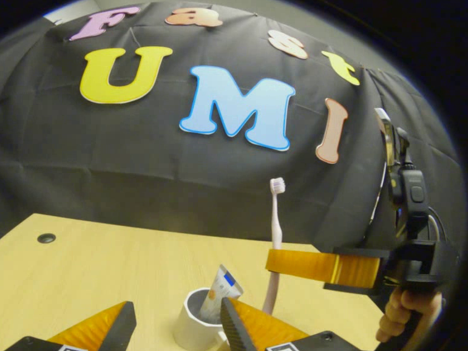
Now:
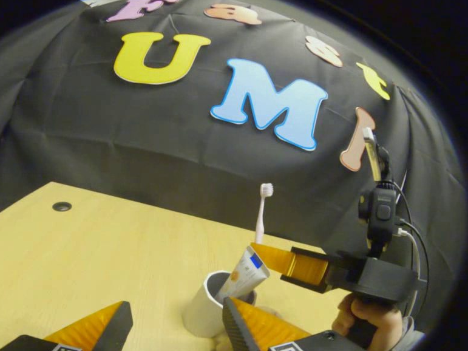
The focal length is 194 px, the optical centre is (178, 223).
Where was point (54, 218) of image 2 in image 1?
[40, 250]
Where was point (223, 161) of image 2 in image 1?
[198, 174]
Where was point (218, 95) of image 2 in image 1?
[185, 107]
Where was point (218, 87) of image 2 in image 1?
[184, 98]
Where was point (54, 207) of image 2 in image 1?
[40, 239]
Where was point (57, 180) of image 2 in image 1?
[39, 211]
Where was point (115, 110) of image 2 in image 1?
[85, 135]
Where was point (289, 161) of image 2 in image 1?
[264, 164]
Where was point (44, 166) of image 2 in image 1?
[25, 197]
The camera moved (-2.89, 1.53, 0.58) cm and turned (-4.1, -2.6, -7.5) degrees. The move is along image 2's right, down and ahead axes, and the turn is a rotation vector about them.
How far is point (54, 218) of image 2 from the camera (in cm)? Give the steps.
Same point in image 1: (40, 250)
Lens distortion: too large to triangulate
Estimated depth ≈ 44.0 cm
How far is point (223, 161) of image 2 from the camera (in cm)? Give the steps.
Same point in image 1: (198, 174)
Lens distortion: too large to triangulate
Estimated depth ≈ 61.6 cm
